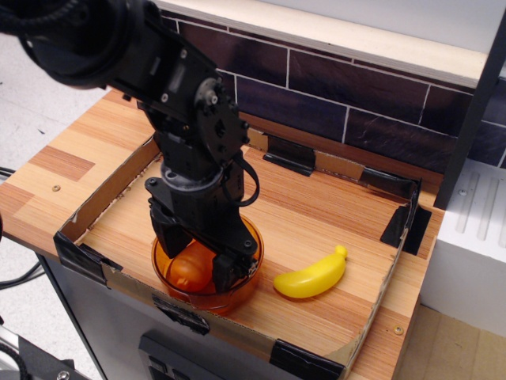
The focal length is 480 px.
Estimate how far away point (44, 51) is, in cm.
18.5
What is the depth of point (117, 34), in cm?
18.0
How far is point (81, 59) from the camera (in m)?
0.178
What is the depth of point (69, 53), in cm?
17.2
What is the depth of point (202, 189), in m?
0.292
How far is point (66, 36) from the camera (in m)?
0.169
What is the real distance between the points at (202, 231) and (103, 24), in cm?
17.5
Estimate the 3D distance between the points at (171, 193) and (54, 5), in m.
0.171
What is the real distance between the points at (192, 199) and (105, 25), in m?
0.145
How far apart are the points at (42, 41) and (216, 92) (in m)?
0.104
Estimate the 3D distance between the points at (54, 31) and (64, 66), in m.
0.018
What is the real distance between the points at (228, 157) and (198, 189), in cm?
2.6
